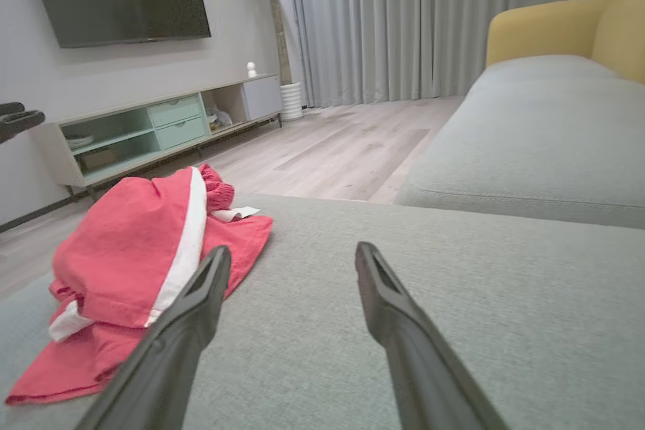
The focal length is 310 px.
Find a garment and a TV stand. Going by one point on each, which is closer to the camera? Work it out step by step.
Garment: at (126, 261), depth ≈ 27.5 cm
TV stand: at (145, 131), depth ≈ 197.5 cm
Depths: 27.5 < 197.5
Closer: garment
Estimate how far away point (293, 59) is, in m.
3.581
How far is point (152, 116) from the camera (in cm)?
197.0
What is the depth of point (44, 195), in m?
1.856
